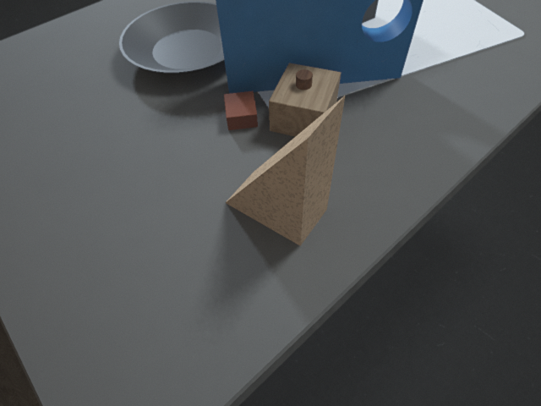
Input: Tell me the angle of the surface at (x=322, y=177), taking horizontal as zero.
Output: ~90°
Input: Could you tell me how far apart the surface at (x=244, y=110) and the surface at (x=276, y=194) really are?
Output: ~13.6 cm
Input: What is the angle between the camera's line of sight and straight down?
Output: ~36°
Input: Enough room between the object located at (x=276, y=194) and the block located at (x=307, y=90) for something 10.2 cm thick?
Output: no
